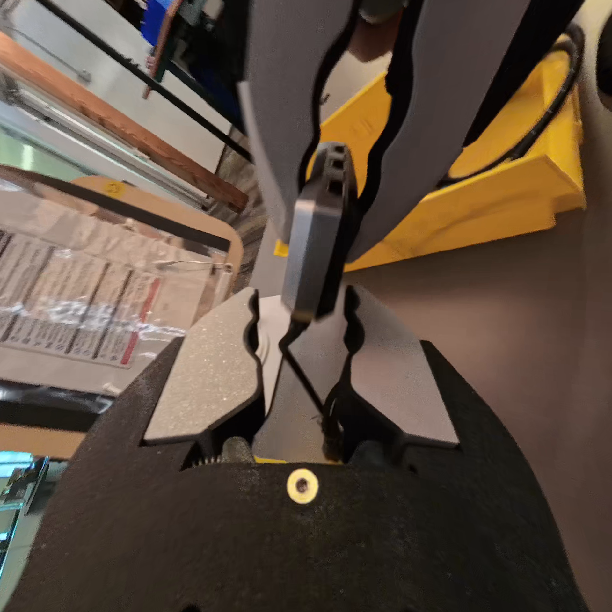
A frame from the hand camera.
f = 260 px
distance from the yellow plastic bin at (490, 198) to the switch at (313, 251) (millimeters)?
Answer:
Roughly 192 millimeters.
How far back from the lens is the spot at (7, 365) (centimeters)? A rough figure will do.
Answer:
It's roughly 28 centimeters from the lens.
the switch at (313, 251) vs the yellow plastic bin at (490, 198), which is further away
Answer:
The yellow plastic bin is deeper.
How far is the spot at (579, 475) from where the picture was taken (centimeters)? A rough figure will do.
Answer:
Close to 17 centimeters.
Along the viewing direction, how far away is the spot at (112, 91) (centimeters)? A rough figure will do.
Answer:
Estimated at 385 centimeters.
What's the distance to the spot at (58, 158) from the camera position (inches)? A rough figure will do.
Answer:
121 inches from the camera.
